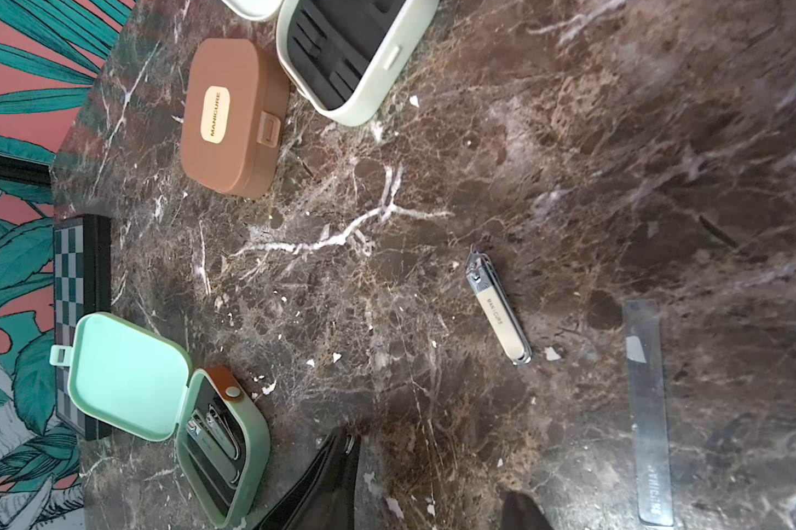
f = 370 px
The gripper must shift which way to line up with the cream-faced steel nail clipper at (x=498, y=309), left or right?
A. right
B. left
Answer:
A.
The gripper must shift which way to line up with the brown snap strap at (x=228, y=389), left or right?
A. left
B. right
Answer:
A.
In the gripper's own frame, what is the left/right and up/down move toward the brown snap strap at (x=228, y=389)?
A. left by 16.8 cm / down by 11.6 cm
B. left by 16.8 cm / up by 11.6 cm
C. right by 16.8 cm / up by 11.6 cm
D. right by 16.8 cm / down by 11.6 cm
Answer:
A.
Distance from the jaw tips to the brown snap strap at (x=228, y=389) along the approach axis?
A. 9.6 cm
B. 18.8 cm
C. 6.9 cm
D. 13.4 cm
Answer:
B.
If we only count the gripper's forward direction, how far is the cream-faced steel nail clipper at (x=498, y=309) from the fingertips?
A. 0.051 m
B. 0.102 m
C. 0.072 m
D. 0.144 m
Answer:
B.
